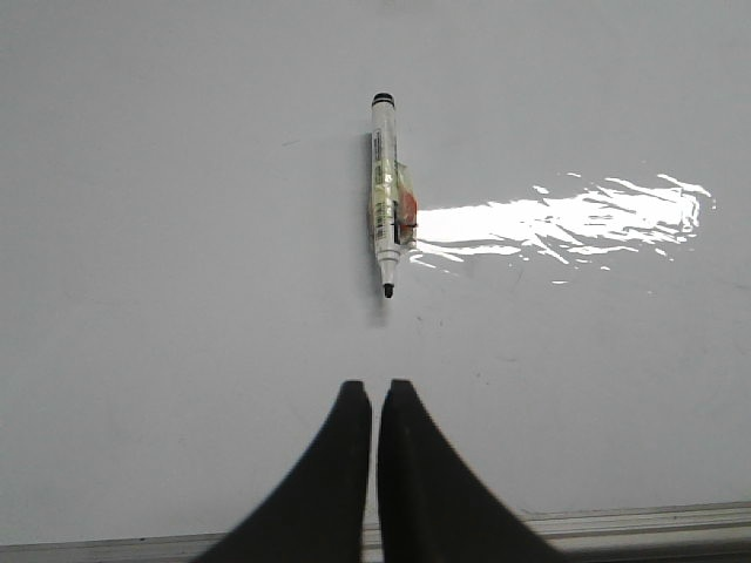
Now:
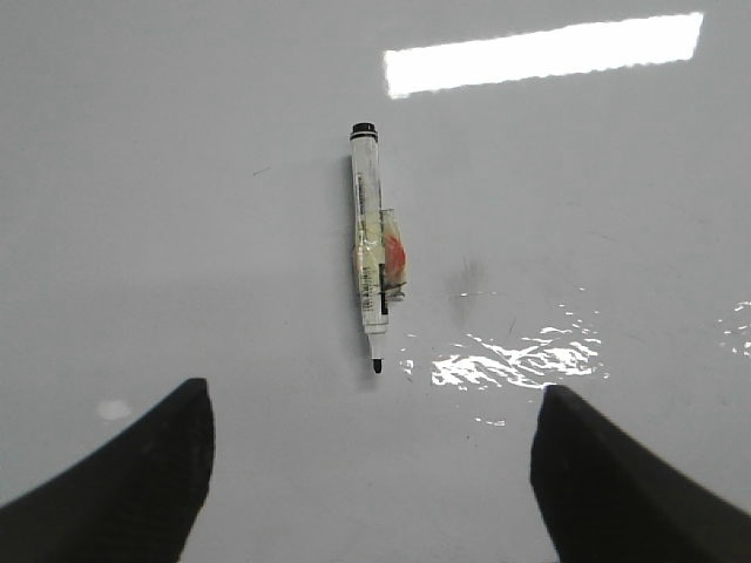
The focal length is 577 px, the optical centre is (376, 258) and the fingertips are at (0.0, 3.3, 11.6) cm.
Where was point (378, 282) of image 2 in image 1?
[391, 215]
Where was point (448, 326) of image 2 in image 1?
[461, 275]
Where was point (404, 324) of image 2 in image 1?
[416, 270]
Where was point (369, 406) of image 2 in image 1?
[379, 341]
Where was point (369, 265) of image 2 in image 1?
[383, 201]
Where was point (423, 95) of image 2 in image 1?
[437, 85]
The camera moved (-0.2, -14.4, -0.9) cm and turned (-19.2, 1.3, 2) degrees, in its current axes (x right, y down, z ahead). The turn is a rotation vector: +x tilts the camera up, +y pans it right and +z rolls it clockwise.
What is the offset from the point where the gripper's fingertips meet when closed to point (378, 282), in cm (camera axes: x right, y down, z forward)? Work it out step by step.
Match in image 1: (391, 215)
Lens distortion: small
With the camera's turn undone = (391, 215) rotated by (19.2, -1.3, -2) degrees = (373, 7)
Disparity in y = 7 - 282 = -275 px
Pixels from centre = 7 - 258 = -251 px
Depth = (focal length × move down - pixels from centre × move ahead) / disparity = (577 × (-14.4) - (-251) × (-0.9)) / (-275) = (-8308.8 - 225.9) / (-275) = -8534.7 / (-275) = 31.0 cm
Right of the camera = (x - centre x) × depth / focal length = (378 - 376) × 31.0 / 577 = 0.1 cm
Down from the camera = (y - centre y) × depth / focal length = (282 - 258) × 31.0 / 577 = 1.3 cm
From the fingertips = (right, down, depth) - fingertips = (0.1, 1.3, 31.0) - (0.0, 3.3, 11.6) = (0.1, -2.0, 19.4) cm
Would closing now pinch that exact spot? no
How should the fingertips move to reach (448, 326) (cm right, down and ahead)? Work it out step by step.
Match in image 1: (461, 275)
Lens distortion: small
With the camera's turn undone = (461, 275) rotated by (19.2, -1.3, -2) degrees = (448, 73)
Disparity in y = 73 - 326 = -253 px
Pixels from centre = 73 - 258 = -185 px
Depth = (focal length × move down - pixels from centre × move ahead) / disparity = (577 × (-14.4) - (-185) × (-0.9)) / (-253) = (-8308.8 - 166.5) / (-253) = -8475.3 / (-253) = 33.5 cm
Right of the camera = (x - centre x) × depth / focal length = (448 - 376) × 33.5 / 577 = 4.2 cm
Down from the camera = (y - centre y) × depth / focal length = (326 - 258) × 33.5 / 577 = 3.9 cm
From the fingertips = (right, down, depth) - fingertips = (4.2, 3.9, 33.5) - (0.0, 3.3, 11.6) = (4.2, 0.6, 21.9) cm
Would closing now pinch that exact spot? no
